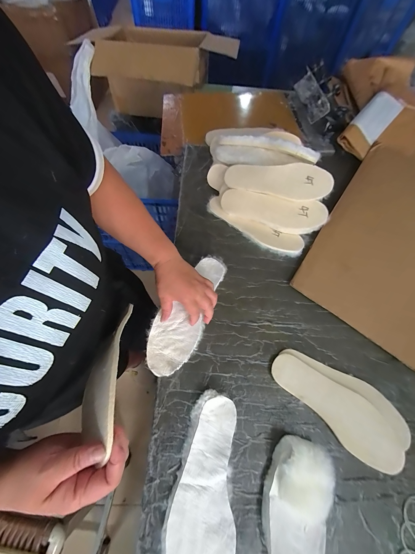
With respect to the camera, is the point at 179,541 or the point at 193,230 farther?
the point at 193,230

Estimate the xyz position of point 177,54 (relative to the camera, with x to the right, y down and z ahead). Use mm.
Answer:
(-118, -892, 877)

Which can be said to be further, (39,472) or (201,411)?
(201,411)

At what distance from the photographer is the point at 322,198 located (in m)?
0.54

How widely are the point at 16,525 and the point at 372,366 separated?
81.5cm

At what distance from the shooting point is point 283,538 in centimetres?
32.0

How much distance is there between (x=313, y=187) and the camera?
527mm

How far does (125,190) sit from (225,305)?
0.30m

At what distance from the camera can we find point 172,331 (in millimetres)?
436

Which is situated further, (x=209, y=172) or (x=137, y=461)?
(x=137, y=461)

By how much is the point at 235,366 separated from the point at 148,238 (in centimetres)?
29.7

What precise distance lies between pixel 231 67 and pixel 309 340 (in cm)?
113.6

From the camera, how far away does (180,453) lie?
36.5 cm

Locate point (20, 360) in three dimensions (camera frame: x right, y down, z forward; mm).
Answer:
(-171, 76, 200)

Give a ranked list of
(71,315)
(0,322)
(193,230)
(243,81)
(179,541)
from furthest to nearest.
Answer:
(243,81), (193,230), (179,541), (71,315), (0,322)

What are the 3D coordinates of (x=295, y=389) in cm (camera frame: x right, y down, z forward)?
(16.7, 21.5, 41.6)

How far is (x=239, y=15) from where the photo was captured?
1.60 metres

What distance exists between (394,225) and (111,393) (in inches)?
30.18

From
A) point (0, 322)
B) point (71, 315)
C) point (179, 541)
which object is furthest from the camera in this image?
point (179, 541)

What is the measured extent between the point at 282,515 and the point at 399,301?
1.703 feet

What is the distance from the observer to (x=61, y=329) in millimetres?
226

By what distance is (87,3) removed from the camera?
1591 mm

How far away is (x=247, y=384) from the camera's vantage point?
425 mm
